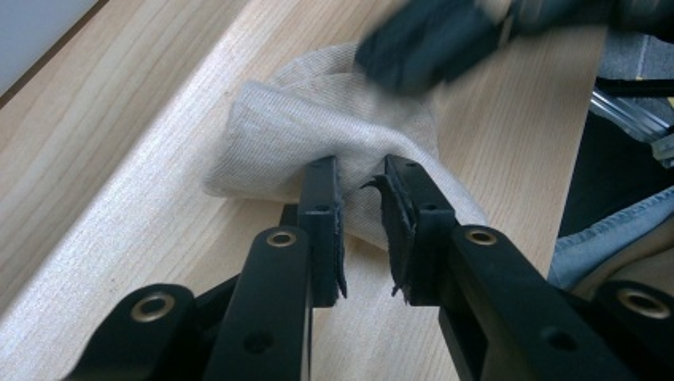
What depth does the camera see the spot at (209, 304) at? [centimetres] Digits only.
6.6
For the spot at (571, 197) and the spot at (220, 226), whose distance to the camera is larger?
spot at (571, 197)
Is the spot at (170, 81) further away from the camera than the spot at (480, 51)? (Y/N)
Y.
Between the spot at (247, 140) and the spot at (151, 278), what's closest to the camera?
spot at (247, 140)
